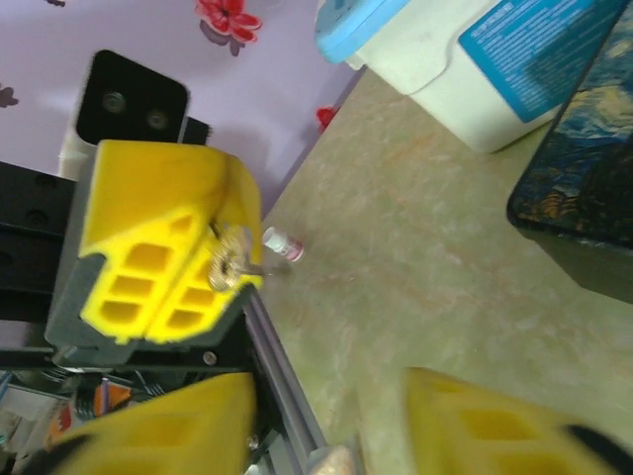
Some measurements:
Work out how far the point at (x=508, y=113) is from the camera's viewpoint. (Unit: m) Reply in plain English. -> The distance between the lens and the point at (x=508, y=113) is 0.297 meters.
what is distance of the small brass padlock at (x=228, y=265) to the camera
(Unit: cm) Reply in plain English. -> The z-distance from the camera to the small brass padlock at (x=228, y=265) is 10.1 centimeters.
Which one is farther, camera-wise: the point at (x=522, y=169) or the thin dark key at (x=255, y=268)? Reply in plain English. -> Seen from the camera, of the point at (x=522, y=169) and the thin dark key at (x=255, y=268) the further one is the point at (x=522, y=169).
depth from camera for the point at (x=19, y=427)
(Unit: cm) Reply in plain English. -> From where the picture was taken, the point at (x=19, y=427) is about 102.3 centimeters away.
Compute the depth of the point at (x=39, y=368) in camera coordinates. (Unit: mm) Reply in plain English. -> The distance from the camera to the point at (x=39, y=368) is 129 millimeters.
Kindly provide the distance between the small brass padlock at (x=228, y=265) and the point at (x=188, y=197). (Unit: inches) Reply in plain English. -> The real-world distance between the small brass padlock at (x=228, y=265) and the point at (x=188, y=197) is approximately 0.8 inches.
